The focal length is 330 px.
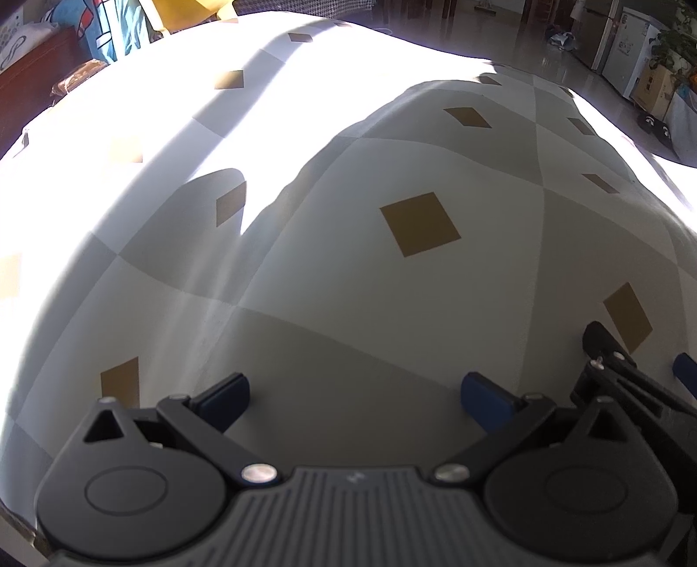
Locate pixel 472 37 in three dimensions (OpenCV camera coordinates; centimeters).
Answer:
(90.3, -185.2, 179.5)

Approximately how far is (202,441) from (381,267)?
0.14m

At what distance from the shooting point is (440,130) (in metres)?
0.28

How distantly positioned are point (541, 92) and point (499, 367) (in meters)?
0.53

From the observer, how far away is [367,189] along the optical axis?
0.745ft

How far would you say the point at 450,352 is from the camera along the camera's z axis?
157 millimetres

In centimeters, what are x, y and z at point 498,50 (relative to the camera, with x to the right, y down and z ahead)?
(113.1, -181.9, 184.5)

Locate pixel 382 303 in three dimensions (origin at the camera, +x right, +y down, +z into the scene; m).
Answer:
(0.018, 0.011, 0.173)

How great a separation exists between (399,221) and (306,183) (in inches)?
3.27

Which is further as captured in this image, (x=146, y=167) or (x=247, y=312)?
(x=146, y=167)

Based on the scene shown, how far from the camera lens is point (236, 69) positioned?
38.7cm

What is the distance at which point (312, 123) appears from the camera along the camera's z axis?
0.33 meters

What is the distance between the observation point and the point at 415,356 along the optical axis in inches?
6.15

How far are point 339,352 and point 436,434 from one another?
0.06 meters

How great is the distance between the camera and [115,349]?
7.98 inches

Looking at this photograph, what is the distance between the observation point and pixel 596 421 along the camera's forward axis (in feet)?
0.22

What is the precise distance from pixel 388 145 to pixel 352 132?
4.6cm

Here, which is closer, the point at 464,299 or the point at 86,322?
the point at 464,299

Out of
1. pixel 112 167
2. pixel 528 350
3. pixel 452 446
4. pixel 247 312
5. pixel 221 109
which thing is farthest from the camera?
pixel 221 109

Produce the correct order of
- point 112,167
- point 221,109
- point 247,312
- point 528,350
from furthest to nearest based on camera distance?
point 221,109
point 112,167
point 247,312
point 528,350

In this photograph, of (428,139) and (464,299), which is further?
(428,139)

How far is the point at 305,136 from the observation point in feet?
1.04

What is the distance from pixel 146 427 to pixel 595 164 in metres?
0.48
